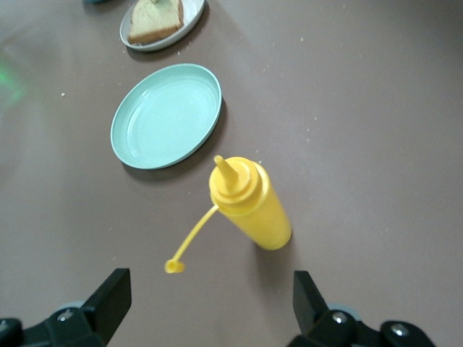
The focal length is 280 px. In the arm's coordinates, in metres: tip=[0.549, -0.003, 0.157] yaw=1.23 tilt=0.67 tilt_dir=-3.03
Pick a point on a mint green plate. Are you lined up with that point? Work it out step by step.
Mint green plate: pixel (166, 117)
Spot straight below the gripper: (272, 293)
Error right in the image ≈ -0.153 m
Error up in the image ≈ 0.276 m
Image right, in the arm's axes = (cos(yaw), sin(yaw)) = (cos(1.23), sin(1.23)) = (0.334, 0.942)
Image up, in the arm's axes = (-sin(yaw), cos(yaw)) = (-0.942, 0.334)
Move = error right × image right + error up × image up = -0.153 × (0.334, 0.942) + 0.276 × (-0.942, 0.334) = (-0.311, -0.052) m
New position = tip + move = (0.549, -0.003) + (-0.311, -0.052) = (0.238, -0.055) m
Length of the move = √((-0.311)² + (-0.052)²) = 0.315 m
Lined up (within 0.02 m)? 0.315 ≥ 0.02, so no
